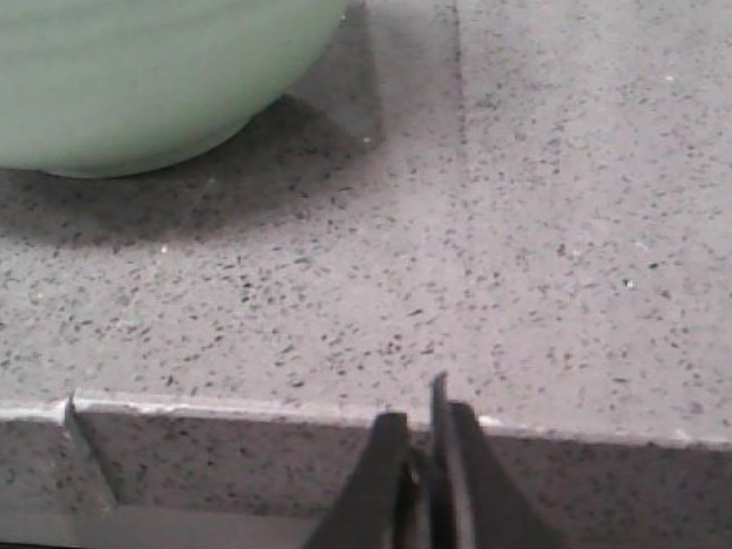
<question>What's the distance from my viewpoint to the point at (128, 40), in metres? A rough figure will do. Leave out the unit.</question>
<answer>0.20</answer>
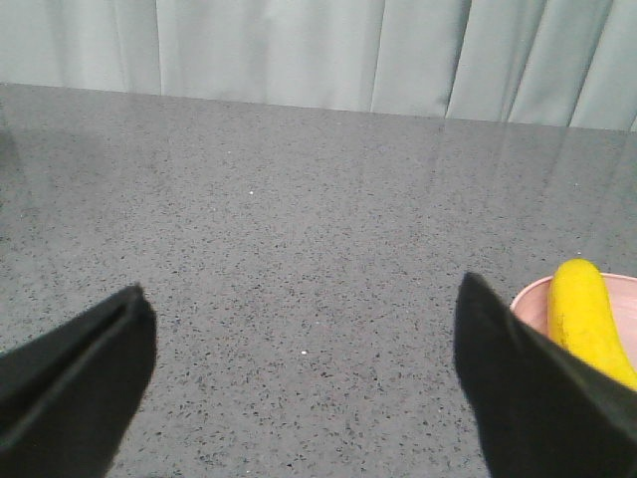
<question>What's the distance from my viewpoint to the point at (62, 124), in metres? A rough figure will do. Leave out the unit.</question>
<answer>0.62</answer>
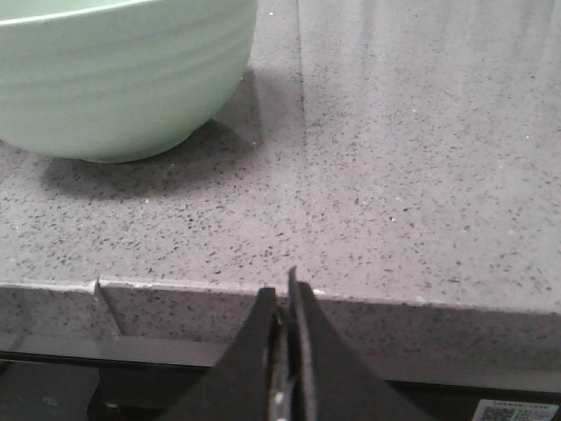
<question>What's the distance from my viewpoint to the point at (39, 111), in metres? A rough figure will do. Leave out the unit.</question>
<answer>0.20</answer>
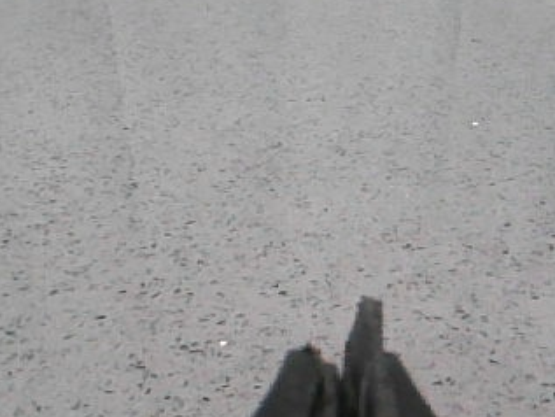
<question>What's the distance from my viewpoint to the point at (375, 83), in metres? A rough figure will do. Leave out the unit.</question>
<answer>0.43</answer>
